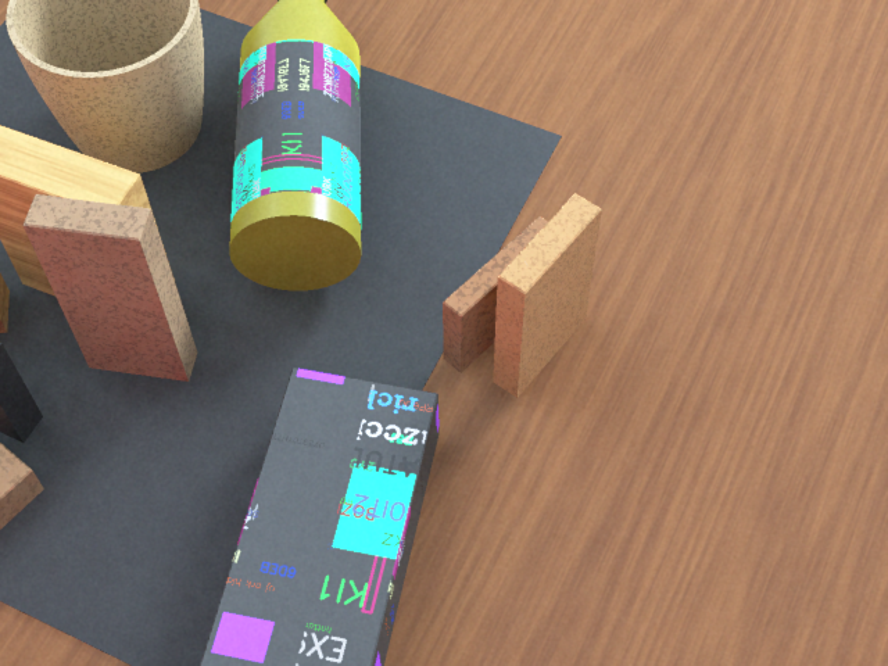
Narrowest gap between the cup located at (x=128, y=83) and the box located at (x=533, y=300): 218 mm
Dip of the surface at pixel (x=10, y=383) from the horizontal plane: 90°
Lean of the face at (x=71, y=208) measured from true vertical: 90°
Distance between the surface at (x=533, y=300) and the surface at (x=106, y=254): 194 mm
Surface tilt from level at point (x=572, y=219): 0°
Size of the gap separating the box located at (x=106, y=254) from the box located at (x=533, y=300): 155 mm
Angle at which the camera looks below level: 58°
